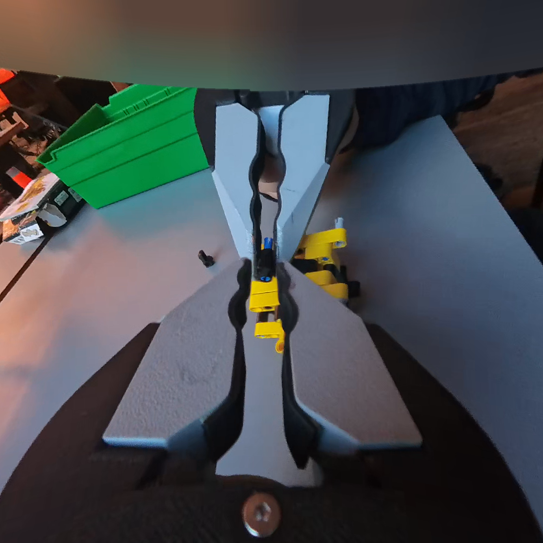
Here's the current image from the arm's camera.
closer to camera: the spot at pixel (84, 444) or the spot at pixel (67, 366)?
The spot at pixel (84, 444)
From the spot at pixel (104, 103), how far is the spot at pixel (67, 366)? In inches, please.
About 135.5 in
The spot at pixel (104, 103) or the spot at pixel (15, 460): which one is farther away from the camera?
The spot at pixel (104, 103)
Is the spot at pixel (234, 447) further back in the scene than the spot at pixel (373, 214)? (yes/no)
No
What is the depth value of the spot at pixel (298, 210)? In inches, please.
About 6.5 in
